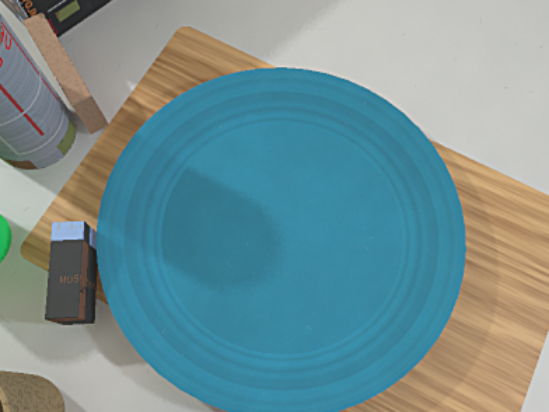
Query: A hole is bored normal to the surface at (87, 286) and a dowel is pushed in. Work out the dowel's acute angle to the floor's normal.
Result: 90°
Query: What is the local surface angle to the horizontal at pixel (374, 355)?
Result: 22°
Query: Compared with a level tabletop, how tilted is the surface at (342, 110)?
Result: 22°
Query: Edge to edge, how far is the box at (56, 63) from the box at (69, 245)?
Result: 88 millimeters
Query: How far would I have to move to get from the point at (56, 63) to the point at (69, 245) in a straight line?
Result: 144 millimeters
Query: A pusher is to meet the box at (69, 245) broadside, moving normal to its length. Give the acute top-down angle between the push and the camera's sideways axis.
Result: 7°
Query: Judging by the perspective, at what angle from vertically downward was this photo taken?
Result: 22°
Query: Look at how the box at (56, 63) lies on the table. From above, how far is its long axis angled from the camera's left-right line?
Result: 58°
